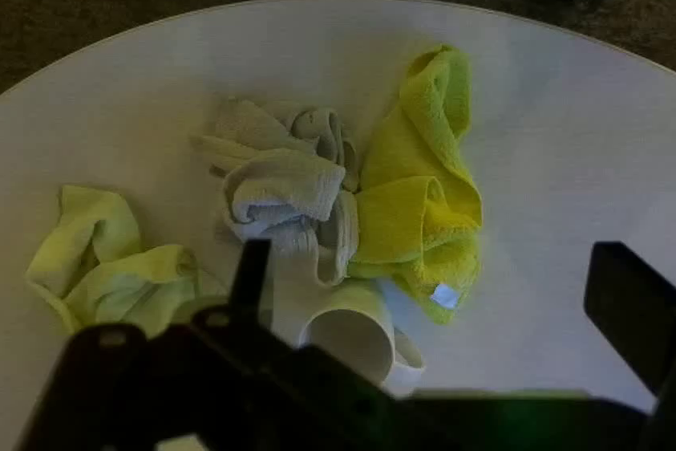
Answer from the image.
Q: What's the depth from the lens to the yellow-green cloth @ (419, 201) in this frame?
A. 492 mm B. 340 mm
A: A. 492 mm
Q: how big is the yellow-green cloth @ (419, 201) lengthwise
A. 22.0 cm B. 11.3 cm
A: A. 22.0 cm
